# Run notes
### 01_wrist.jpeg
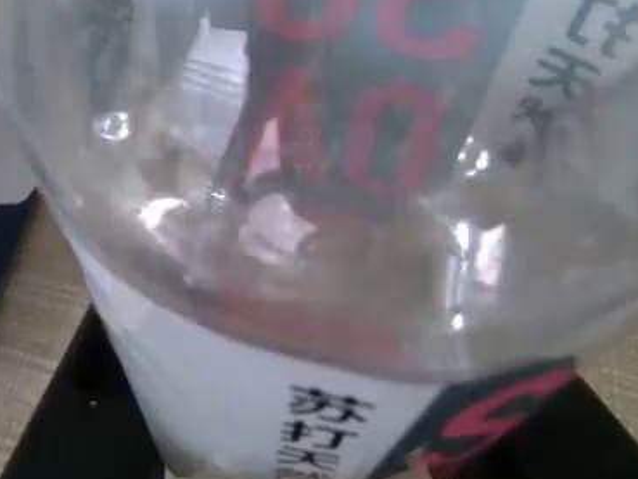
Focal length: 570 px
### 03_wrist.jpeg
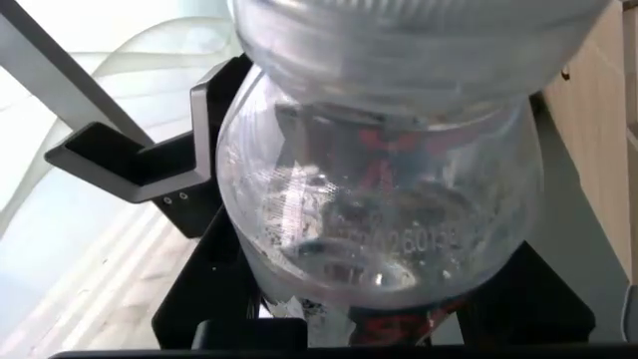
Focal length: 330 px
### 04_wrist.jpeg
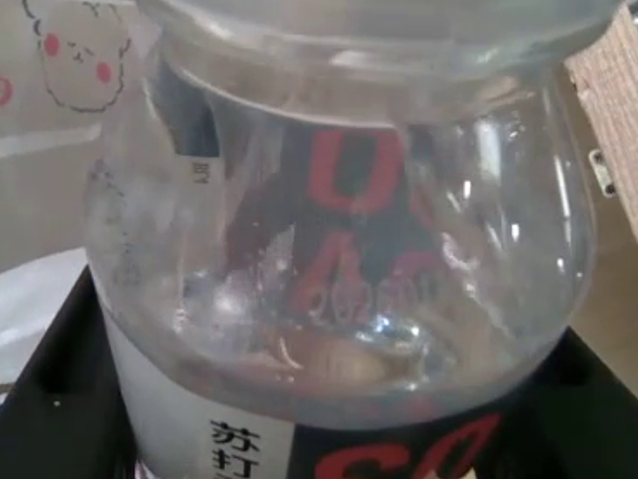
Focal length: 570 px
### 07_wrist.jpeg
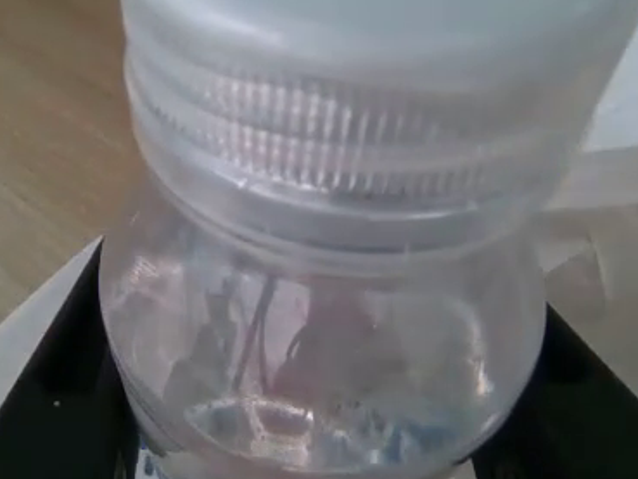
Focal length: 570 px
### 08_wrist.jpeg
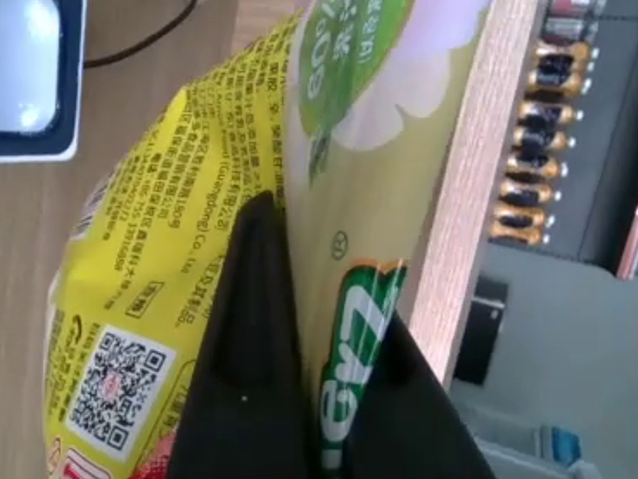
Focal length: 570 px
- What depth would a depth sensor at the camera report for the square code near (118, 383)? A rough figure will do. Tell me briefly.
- Around 101 millimeters.
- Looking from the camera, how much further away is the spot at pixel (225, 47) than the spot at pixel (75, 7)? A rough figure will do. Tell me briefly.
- That's about 269 millimeters.
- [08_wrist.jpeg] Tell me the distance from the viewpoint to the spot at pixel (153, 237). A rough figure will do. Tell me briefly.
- I'd estimate 108 millimeters.
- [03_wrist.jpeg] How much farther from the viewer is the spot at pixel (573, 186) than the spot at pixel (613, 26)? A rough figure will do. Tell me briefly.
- 802 millimeters, approximately.
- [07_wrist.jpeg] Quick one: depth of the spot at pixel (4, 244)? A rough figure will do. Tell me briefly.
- Roughly 236 millimeters.
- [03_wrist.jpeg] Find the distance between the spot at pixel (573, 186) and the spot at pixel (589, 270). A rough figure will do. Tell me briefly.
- Just about 411 millimeters.
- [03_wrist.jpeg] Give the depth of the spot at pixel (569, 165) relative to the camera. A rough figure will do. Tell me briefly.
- The depth is 1449 millimeters.
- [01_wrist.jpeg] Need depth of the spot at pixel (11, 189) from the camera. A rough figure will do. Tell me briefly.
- The spot at pixel (11, 189) sits about 171 millimeters away.
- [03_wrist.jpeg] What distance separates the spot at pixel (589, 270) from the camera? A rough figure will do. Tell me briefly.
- Close to 1116 millimeters.
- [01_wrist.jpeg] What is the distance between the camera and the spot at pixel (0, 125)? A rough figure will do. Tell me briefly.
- About 158 millimeters from the camera.
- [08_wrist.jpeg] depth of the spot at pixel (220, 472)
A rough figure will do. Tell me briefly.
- The camera is 67 millimeters from the spot at pixel (220, 472).
